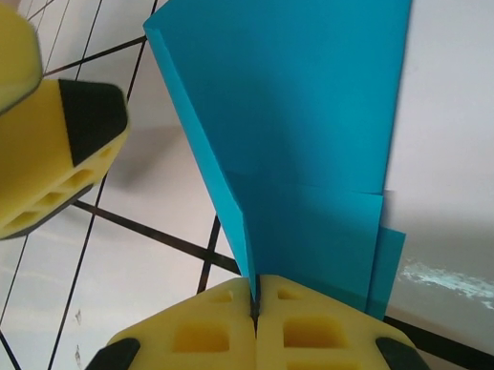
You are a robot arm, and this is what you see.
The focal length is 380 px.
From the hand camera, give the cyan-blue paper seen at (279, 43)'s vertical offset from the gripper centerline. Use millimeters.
up: 51 mm
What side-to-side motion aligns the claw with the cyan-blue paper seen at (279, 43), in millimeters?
right: 8 mm
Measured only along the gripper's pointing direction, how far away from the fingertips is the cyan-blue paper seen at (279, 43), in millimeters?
approximately 63 mm
